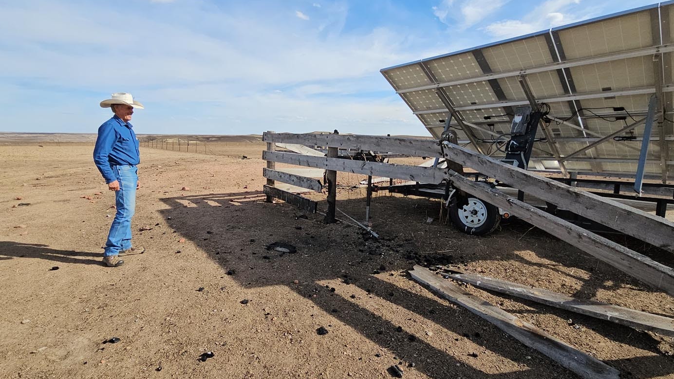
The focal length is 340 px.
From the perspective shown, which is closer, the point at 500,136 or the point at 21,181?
the point at 500,136

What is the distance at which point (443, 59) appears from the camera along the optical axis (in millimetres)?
7226

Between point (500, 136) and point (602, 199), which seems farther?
point (500, 136)

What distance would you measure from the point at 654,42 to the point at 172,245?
810 cm

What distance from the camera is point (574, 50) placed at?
5.65 meters

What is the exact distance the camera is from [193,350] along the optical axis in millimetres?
2972

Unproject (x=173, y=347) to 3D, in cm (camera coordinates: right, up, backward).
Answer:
(-142, -138, -299)

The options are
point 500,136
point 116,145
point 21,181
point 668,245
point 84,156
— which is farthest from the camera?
point 84,156

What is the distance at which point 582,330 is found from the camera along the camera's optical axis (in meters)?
3.40

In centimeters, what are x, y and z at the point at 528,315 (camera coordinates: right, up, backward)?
(208, -137, -363)

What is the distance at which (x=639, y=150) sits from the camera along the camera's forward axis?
286 inches

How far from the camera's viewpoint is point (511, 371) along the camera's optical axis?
9.09 ft

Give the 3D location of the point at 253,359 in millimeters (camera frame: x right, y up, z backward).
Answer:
(-690, -1420, -2859)

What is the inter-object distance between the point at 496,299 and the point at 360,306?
5.37 ft

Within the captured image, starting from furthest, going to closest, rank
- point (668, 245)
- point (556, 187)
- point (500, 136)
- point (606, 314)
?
1. point (500, 136)
2. point (606, 314)
3. point (556, 187)
4. point (668, 245)

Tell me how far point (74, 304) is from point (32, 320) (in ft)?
1.21

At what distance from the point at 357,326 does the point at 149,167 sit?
17.3 meters

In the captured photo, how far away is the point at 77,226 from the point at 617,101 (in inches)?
412

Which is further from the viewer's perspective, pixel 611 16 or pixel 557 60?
pixel 557 60

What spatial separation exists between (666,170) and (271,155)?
29.7ft

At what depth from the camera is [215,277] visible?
14.5 ft

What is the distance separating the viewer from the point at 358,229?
656 cm

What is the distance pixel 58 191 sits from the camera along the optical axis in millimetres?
10229
